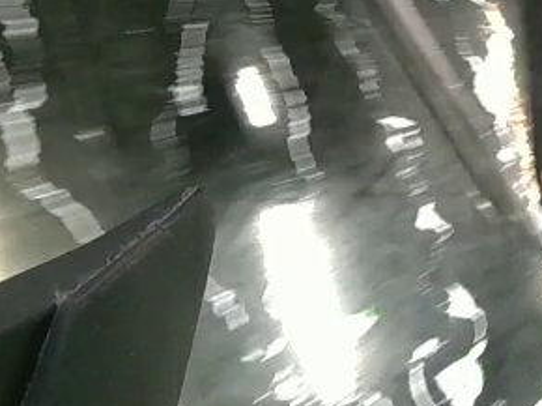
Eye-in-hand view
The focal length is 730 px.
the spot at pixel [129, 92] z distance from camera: 9 inches
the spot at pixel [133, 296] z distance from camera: 4 inches
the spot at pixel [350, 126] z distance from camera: 9 inches
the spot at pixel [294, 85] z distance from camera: 9 inches
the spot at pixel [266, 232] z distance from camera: 9 inches
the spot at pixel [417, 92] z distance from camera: 9 inches
